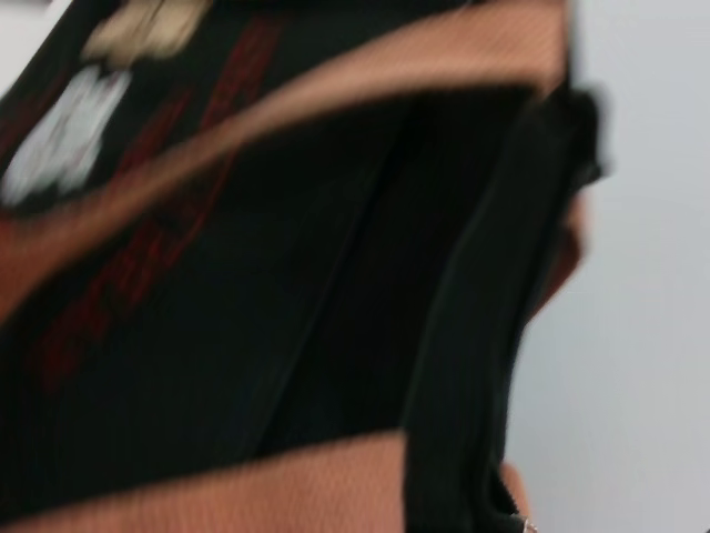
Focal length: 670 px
point (599, 17) z distance from camera (centimetres) ... 50
